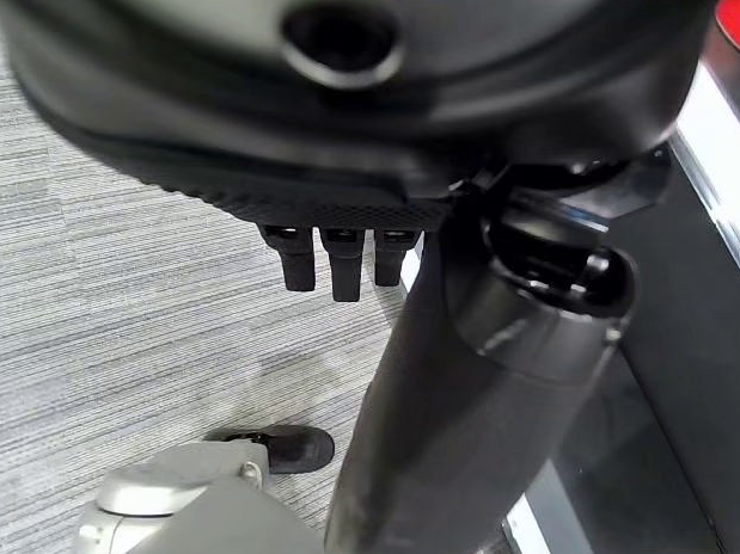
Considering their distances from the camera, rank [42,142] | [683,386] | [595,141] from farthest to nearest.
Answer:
[42,142], [683,386], [595,141]

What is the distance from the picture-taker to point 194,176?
63 mm

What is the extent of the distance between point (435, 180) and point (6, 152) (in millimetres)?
852

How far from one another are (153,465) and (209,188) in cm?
29.3

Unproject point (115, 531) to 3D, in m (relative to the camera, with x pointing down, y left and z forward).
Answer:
(0.158, 0.158, 0.225)

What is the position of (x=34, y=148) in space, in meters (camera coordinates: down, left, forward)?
(-0.214, 0.561, 0.644)

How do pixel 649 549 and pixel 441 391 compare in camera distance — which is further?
pixel 649 549

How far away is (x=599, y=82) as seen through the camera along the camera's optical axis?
44mm

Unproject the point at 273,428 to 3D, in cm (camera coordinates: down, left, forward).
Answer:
(24.0, 15.3, 57.4)

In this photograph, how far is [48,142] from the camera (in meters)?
0.654

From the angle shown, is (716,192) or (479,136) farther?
(716,192)

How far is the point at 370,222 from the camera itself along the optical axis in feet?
0.310

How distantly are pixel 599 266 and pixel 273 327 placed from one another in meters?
0.633

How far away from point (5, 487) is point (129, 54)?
713 mm

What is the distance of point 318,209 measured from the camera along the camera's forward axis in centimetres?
8.9

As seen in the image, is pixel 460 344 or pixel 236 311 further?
pixel 236 311

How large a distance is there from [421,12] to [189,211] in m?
0.723

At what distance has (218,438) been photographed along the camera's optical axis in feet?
1.893

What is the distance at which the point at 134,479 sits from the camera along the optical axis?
9.85 inches

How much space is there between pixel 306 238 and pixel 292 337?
1.808 ft

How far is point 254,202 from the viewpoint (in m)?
0.078

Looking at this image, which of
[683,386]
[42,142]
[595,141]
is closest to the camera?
[595,141]

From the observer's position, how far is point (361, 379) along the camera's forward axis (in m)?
0.668
